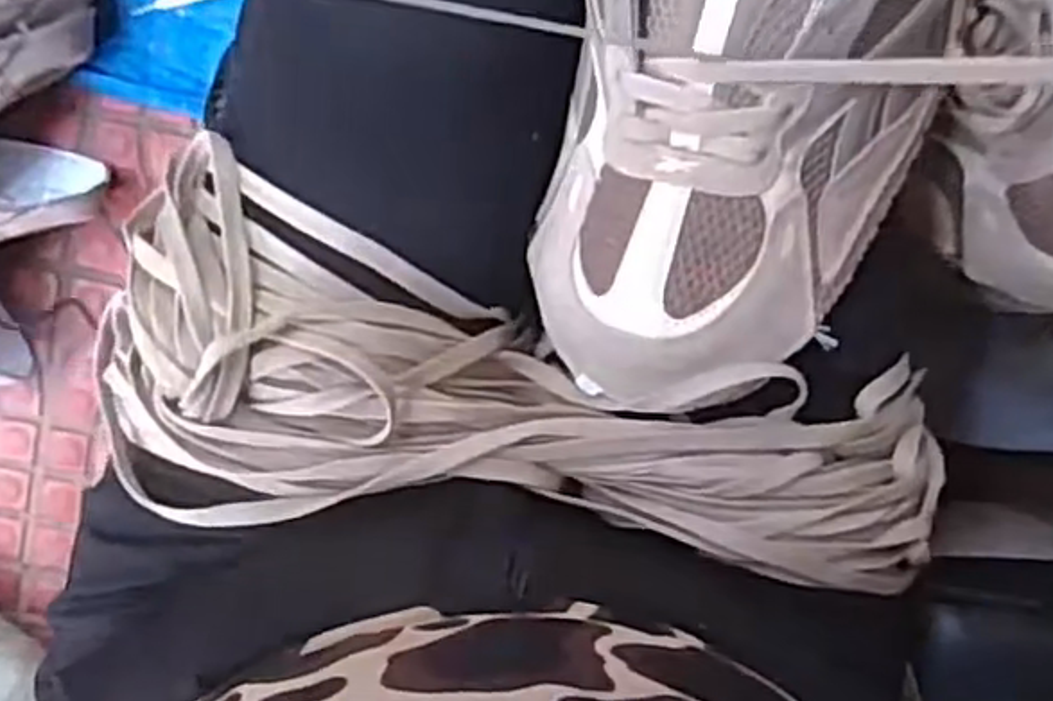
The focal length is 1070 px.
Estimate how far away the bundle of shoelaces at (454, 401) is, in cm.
38.6
